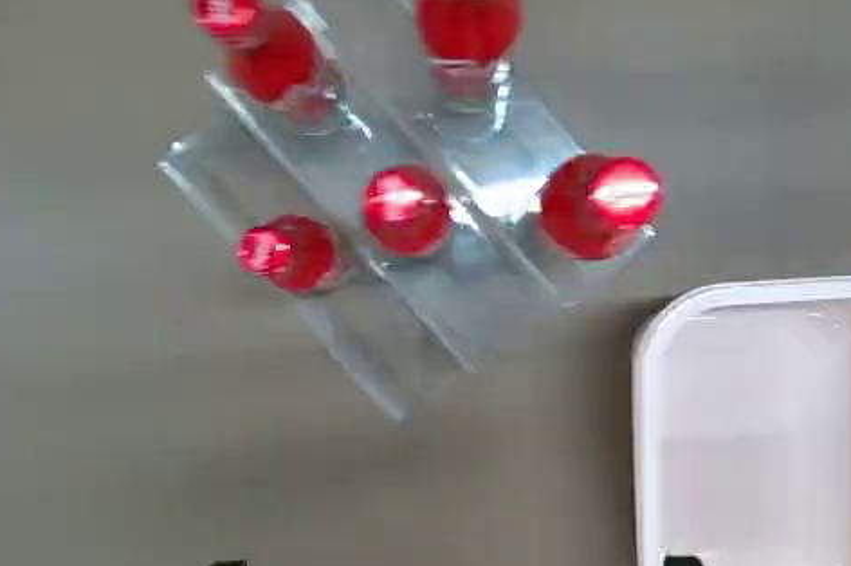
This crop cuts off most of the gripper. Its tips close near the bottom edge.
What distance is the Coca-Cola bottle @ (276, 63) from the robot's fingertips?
Something like 29.9 centimeters.
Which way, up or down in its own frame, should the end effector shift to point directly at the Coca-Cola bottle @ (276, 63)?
Move up.
